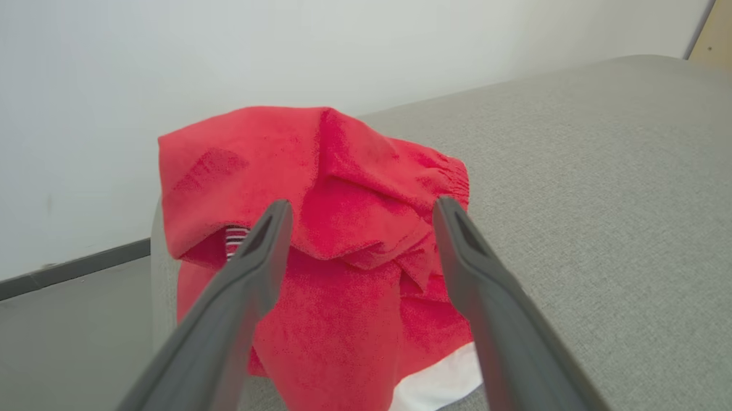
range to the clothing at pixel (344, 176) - 17.6 cm
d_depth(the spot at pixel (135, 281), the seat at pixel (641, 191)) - 40.1 cm
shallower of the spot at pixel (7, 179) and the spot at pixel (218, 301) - the spot at pixel (218, 301)
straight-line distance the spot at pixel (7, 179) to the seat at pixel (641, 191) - 96.6 cm
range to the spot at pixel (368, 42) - 77.2 cm
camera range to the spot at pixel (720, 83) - 60.5 cm
